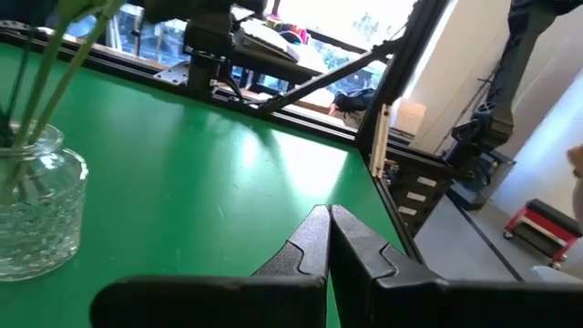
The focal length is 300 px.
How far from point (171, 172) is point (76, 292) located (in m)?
0.18

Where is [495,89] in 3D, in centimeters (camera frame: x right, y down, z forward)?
(42.3, -16.3, 61.7)

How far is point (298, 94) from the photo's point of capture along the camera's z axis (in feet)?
2.08

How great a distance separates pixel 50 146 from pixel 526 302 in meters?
0.24

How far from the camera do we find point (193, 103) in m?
0.59

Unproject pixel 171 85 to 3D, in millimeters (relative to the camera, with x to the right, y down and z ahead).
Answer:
(-241, -161, 577)

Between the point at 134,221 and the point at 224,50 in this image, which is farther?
the point at 224,50

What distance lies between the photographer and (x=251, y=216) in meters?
0.35

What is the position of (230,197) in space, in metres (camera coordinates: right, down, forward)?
(-0.080, 0.038, 0.367)

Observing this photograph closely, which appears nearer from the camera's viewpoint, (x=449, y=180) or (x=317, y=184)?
(x=317, y=184)

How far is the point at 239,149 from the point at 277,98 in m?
0.20

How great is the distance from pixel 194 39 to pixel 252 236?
0.38 m

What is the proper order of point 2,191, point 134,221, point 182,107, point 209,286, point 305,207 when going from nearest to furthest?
point 209,286
point 2,191
point 134,221
point 305,207
point 182,107

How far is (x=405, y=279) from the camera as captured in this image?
57mm

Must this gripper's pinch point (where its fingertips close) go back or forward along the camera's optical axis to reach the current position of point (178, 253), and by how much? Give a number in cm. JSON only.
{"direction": "forward", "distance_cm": 15.8}

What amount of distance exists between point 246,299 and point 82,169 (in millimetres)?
236

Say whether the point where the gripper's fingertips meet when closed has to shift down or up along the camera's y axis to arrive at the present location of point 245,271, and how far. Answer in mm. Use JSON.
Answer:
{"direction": "down", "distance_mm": 79}

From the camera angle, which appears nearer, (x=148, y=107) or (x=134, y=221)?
(x=134, y=221)

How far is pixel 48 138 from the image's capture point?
0.19 meters

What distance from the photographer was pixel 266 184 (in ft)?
1.39

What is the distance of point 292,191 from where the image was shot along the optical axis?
0.43m

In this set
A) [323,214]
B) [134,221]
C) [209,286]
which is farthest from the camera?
[134,221]

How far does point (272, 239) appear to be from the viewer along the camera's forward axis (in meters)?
0.33

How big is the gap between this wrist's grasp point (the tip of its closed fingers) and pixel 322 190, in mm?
355

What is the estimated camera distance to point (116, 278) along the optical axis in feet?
0.74

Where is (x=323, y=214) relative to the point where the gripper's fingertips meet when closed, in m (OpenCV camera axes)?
(-0.001, -0.004, -0.014)

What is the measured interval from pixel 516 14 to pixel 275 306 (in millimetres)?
793
